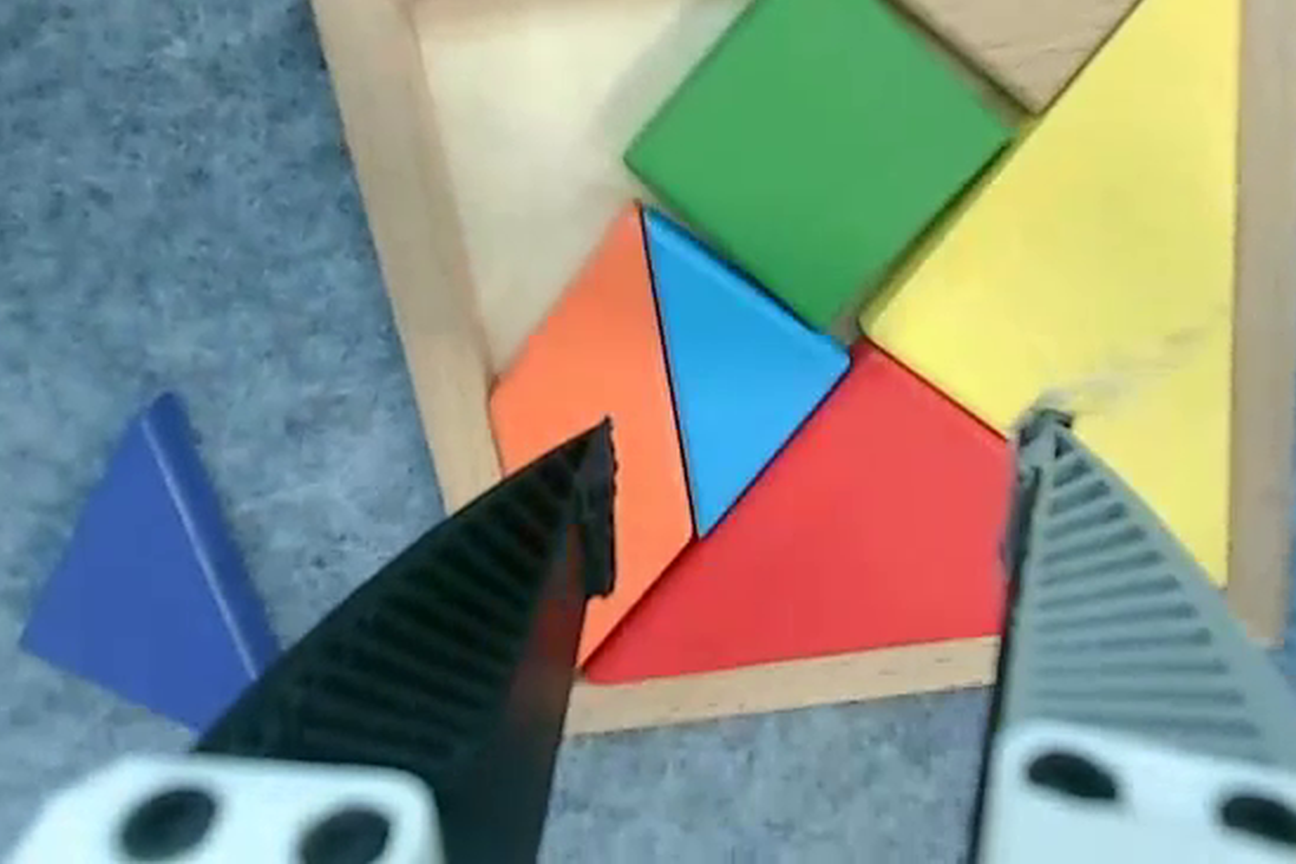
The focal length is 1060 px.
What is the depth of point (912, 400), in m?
0.144
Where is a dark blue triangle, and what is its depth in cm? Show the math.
Location: (138, 558)
Edge pixels: (81, 514), (262, 605)
Apparent span = √((262 - 81)² + (605 - 514)²) = 203 px
Actual span ≈ 2.9 cm
Depth = focal length · actual span / apparent span = 1060 · 2.9 / 203 = 15.1 cm
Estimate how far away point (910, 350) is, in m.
0.141
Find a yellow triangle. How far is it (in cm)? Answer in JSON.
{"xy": [1105, 251], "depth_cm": 13.7}
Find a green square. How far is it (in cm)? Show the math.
Location: (817, 131)
Edge pixels: (725, 256), (920, 25)
Apparent span = √((920 - 725)² + (256 - 25)²) = 302 px
Actual span ≈ 3.7 cm
Depth = focal length · actual span / apparent span = 1060 · 3.7 / 302 = 13.0 cm
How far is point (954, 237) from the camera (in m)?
0.135
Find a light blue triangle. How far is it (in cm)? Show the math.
Location: (728, 357)
Edge pixels: (670, 373), (838, 344)
Apparent span = √((838 - 670)² + (373 - 344)²) = 170 px
Actual span ≈ 2.3 cm
Depth = focal length · actual span / apparent span = 1060 · 2.3 / 170 = 14.3 cm
